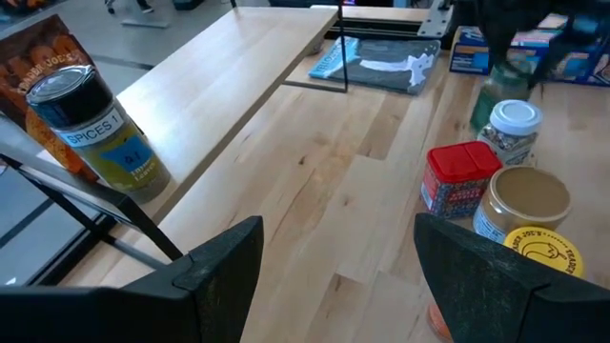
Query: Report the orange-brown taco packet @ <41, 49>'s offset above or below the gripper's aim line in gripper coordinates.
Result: up by 2.6 in
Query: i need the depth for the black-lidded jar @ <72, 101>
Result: 7.4 in
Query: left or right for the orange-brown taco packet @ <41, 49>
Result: left
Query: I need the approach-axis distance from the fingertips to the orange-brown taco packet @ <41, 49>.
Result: 6.1 in
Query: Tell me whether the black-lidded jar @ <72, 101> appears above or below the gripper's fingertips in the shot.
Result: above
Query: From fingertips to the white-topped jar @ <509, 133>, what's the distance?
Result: 11.5 in
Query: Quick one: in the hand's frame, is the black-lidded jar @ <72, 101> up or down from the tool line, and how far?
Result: up by 1.3 in
